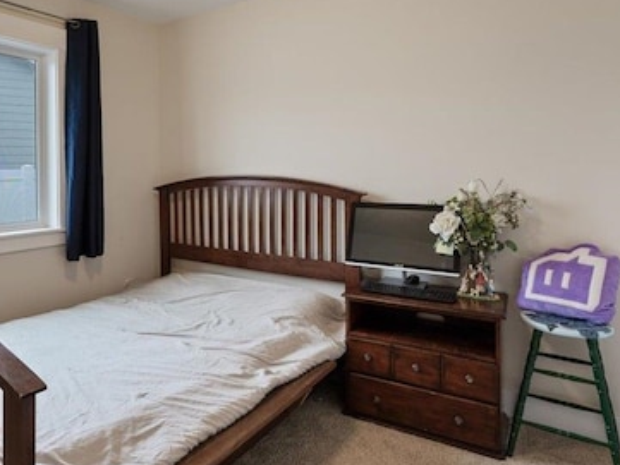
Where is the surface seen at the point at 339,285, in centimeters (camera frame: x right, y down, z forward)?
(15, 32, 301)

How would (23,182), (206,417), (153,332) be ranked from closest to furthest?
1. (206,417)
2. (153,332)
3. (23,182)

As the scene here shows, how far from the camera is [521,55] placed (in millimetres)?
2516

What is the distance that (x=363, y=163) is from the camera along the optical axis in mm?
2910

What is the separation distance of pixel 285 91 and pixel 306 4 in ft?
1.84

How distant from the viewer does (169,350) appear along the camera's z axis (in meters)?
2.07

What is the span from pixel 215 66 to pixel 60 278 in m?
1.86

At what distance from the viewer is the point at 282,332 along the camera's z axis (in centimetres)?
240

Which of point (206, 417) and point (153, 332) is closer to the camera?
point (206, 417)

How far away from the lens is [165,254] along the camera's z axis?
3524 millimetres

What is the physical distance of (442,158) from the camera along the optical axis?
273 cm

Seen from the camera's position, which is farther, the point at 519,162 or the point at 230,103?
the point at 230,103

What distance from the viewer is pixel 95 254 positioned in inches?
117

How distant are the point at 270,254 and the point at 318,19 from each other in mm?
1541

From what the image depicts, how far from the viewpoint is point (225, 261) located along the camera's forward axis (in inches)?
129

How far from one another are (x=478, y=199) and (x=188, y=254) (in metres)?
1.99

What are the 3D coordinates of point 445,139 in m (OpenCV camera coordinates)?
(0.71, -0.52, 2.71)

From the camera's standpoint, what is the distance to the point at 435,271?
101 inches

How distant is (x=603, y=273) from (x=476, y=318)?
0.54 m

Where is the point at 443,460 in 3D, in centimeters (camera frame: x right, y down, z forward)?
(55, 98, 230)

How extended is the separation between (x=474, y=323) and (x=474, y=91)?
122cm

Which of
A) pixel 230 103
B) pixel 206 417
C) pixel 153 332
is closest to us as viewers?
pixel 206 417

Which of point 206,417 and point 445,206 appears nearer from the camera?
point 206,417
